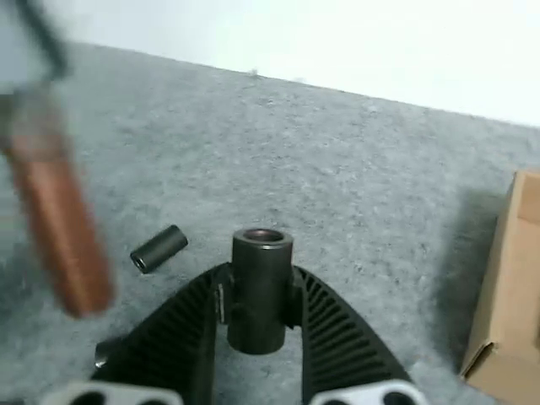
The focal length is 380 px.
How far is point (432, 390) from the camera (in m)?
0.197
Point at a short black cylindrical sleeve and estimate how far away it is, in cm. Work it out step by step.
Pixel: (258, 291)
Edge pixels: (252, 354), (266, 229)
Apparent span = √((266 - 252)² + (354 - 229)²) = 126 px
True span ≈ 4.0 cm
Distance = focal length · true span / apparent span = 380 · 4.0 / 126 = 12.1 cm
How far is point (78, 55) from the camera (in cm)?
52.3
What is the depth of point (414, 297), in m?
0.239
